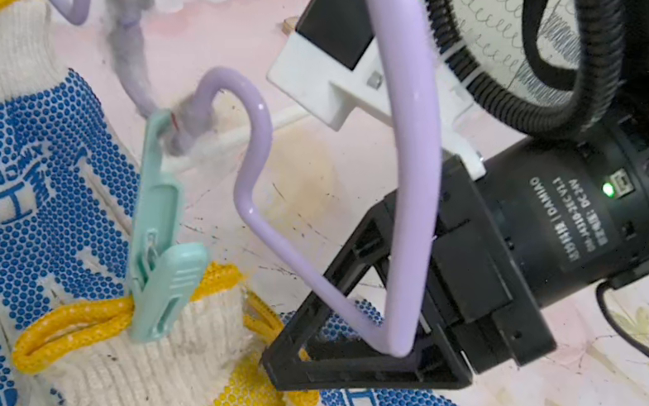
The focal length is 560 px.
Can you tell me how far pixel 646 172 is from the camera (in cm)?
18.4

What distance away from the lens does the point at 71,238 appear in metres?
0.308

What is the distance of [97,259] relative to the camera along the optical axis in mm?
315

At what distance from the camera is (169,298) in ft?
0.599

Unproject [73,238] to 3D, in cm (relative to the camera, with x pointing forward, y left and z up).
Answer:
(30.9, 14.0, -2.0)

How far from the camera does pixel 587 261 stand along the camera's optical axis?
0.616 feet

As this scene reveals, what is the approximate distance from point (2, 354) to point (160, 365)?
10.8 cm

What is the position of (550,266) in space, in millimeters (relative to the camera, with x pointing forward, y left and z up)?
(189, -76, -21)

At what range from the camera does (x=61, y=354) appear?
0.184 metres

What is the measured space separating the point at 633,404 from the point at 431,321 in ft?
0.987

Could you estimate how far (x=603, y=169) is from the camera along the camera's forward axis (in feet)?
0.611

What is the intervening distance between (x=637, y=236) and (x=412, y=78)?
0.457ft

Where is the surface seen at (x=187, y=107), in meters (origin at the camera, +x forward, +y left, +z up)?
(0.155, 0.037, 0.023)

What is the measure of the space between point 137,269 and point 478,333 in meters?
0.117

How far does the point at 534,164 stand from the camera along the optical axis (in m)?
0.197

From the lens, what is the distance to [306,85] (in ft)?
0.715
